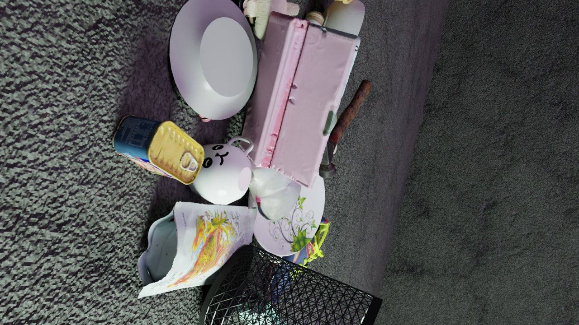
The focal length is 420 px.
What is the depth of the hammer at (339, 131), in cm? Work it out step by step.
Opposite edges: (363, 80), (322, 178)
Actual span parallel to the image plane ≈ 22.7 cm
Span in the image = √((363 - 322)² + (178 - 80)²) = 106 px
Distance = focal length × actual span / span in the image = 420 × 22.7 / 106 = 89.9 cm
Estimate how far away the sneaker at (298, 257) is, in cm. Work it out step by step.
Opposite edges: (324, 218), (272, 302)
Actual span parallel to the image plane ≈ 23.1 cm
Span in the image = √((324 - 272)² + (302 - 218)²) = 99 px
Distance = focal length × actual span / span in the image = 420 × 23.1 / 99 = 98.0 cm
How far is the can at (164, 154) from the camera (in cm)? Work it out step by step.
Opposite edges: (117, 126), (202, 165)
Actual span parallel to the image plane ≈ 11.2 cm
Span in the image = √((202 - 117)² + (165 - 126)²) = 94 px
Distance = focal length × actual span / span in the image = 420 × 11.2 / 94 = 50.0 cm
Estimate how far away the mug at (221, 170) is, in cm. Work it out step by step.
Opposite edges: (231, 138), (230, 203)
Actual span parallel to the image plane ≈ 9.7 cm
Span in the image = √((231 - 230)² + (203 - 138)²) = 65 px
Distance = focal length × actual span / span in the image = 420 × 9.7 / 65 = 62.7 cm
